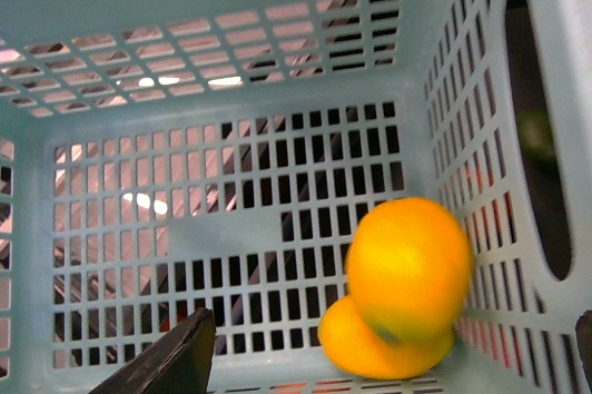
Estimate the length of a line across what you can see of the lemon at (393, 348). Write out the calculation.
Actual size ≈ 8.0 cm
Opposite edges: (319, 325), (438, 363)
Size in the image = √((438 − 319)² + (363 − 325)²) = 125 px
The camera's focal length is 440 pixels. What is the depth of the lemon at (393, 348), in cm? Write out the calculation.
Distance = focal length × actual size ÷ size in the image = 440 × 8.0 ÷ 125 = 28.2 cm
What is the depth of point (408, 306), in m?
0.225
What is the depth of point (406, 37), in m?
0.293
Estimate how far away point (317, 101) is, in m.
0.340
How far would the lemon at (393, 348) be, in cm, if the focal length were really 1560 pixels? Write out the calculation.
Distance = focal length × actual size ÷ size in the image = 1560 × 8.0 ÷ 125 = 99.8 cm
